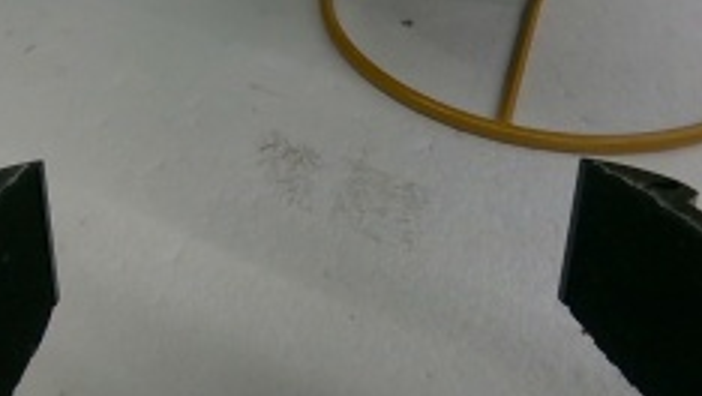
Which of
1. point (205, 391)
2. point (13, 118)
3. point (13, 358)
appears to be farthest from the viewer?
point (13, 118)

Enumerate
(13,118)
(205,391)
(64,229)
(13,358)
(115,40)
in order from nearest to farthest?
(13,358) < (205,391) < (64,229) < (13,118) < (115,40)

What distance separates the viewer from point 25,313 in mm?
84

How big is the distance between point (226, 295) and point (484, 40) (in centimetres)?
13.0

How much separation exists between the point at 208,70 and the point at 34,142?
0.06 meters

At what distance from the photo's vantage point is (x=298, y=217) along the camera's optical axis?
0.17m

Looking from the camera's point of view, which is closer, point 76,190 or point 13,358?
point 13,358

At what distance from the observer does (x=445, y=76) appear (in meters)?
0.21

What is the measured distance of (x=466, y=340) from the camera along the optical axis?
0.15m

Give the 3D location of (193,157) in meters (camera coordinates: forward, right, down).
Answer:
(0.183, -0.045, -0.012)

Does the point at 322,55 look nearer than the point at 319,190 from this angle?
No

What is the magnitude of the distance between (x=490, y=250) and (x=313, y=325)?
49 millimetres

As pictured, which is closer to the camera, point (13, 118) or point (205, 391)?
point (205, 391)

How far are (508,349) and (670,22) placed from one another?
14.8 cm

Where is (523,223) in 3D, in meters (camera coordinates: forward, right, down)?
(0.175, 0.042, 0.006)

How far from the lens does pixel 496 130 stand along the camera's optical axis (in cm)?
19.4

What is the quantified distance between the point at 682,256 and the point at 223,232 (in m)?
0.11

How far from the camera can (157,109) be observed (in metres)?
0.20

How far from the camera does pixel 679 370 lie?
0.09 metres

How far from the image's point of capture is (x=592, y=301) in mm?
103

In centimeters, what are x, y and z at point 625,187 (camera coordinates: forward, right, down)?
(9.4, 3.6, -0.2)

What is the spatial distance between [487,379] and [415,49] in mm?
117

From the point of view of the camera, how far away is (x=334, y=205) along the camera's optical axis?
17.5 cm
